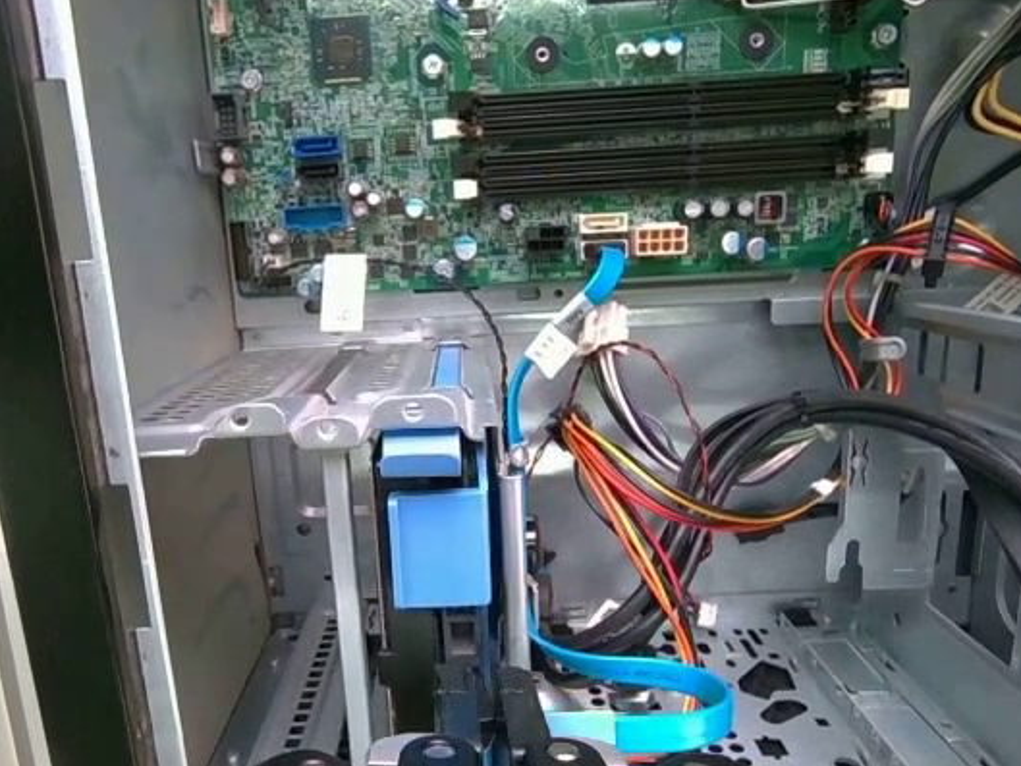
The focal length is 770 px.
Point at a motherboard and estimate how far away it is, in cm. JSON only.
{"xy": [483, 109], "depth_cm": 26.8}
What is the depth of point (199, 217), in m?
0.266
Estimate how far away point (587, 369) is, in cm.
29.9
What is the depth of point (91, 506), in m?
0.148
